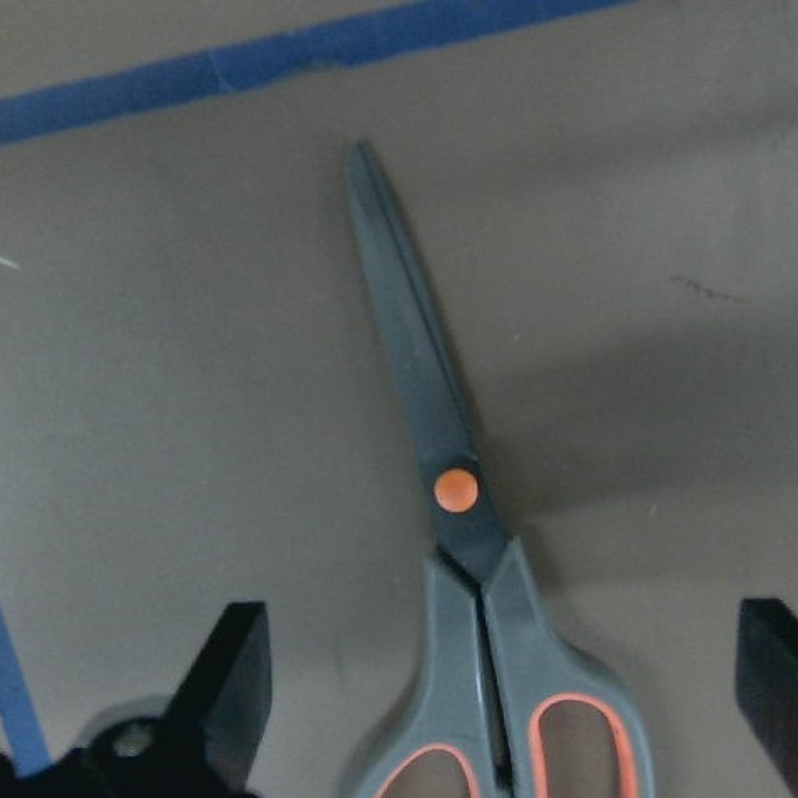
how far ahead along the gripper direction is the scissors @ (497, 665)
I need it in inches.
0.9 in
